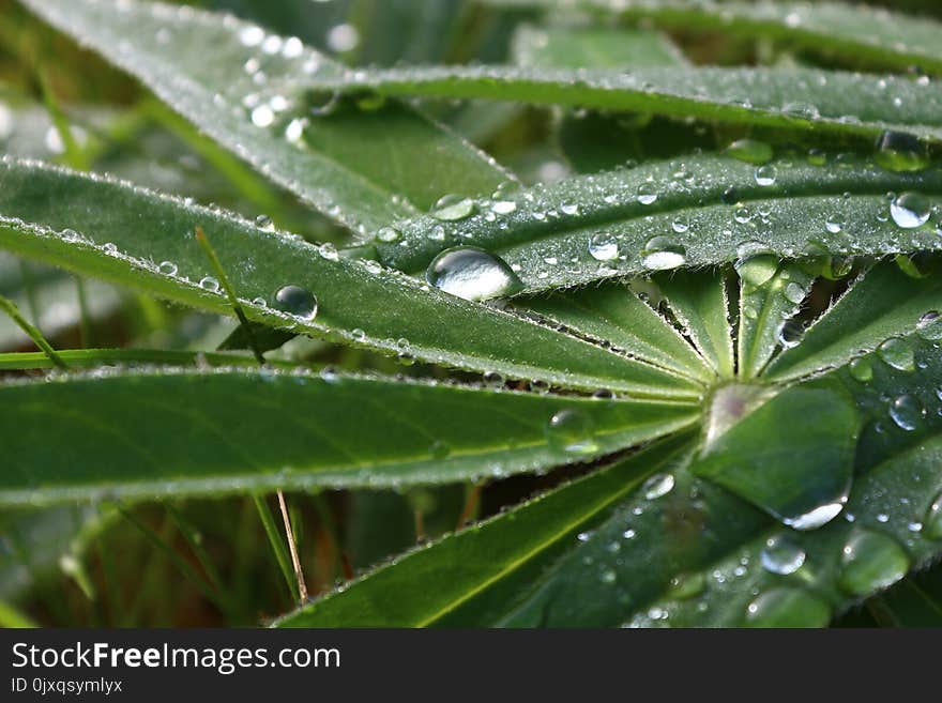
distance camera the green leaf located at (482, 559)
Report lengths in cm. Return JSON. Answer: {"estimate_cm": 7}
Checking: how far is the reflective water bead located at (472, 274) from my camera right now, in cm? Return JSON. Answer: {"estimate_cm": 8}
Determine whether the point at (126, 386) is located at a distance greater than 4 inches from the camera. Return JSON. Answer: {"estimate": false}
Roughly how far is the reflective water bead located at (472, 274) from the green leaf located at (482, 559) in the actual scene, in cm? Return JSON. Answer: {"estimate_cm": 2}
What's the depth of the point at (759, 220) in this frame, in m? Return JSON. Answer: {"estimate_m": 0.08}
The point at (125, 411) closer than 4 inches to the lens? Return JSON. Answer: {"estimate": true}
